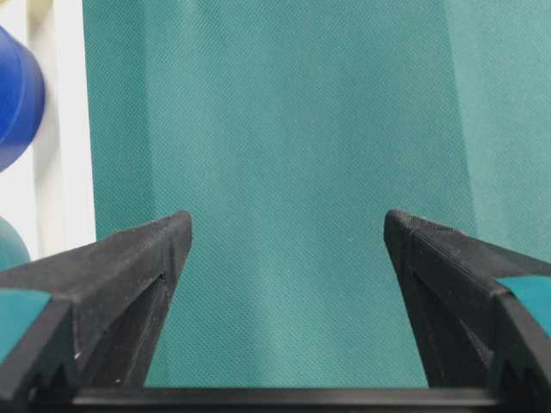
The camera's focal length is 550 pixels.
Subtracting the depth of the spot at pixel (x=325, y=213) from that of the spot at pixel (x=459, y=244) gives -4.2 inches.
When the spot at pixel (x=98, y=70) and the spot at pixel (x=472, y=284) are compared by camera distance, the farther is the spot at pixel (x=98, y=70).
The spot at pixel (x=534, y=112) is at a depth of 9.0 inches.
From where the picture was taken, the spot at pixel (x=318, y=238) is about 9.0 inches away.
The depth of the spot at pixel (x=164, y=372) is 8.9 inches.
